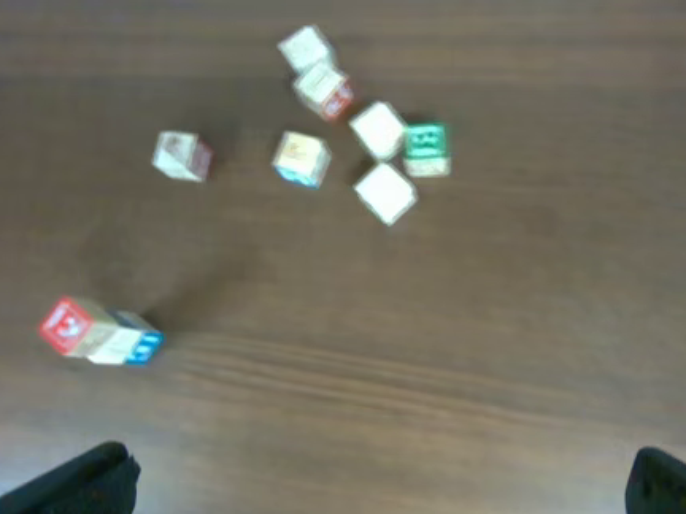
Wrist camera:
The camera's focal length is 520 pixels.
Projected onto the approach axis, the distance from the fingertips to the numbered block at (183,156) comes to 36 centimeters.
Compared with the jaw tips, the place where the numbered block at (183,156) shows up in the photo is higher.
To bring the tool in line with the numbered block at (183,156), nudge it left.
